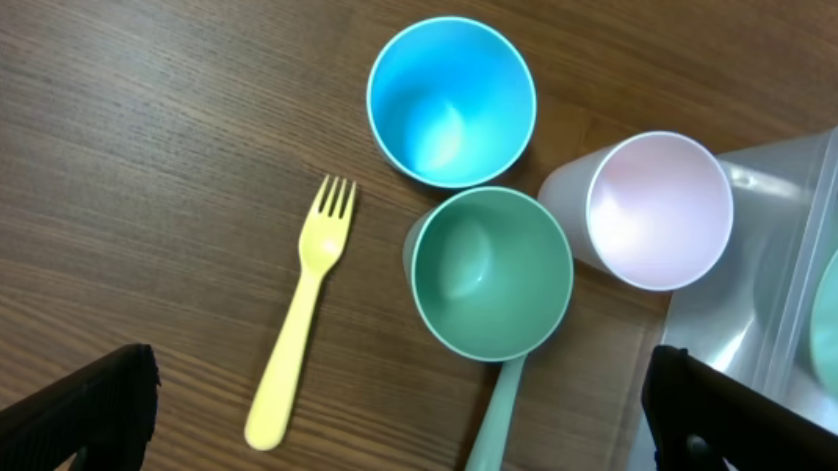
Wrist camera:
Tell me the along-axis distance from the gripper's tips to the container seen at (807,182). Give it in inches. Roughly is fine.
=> 6 in
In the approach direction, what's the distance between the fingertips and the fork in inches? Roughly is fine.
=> 7 in
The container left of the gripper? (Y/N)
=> N
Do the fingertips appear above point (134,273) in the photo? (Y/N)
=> N
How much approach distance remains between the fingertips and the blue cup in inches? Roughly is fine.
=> 9 in
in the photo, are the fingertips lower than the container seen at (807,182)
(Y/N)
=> Y
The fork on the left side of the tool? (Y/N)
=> Y
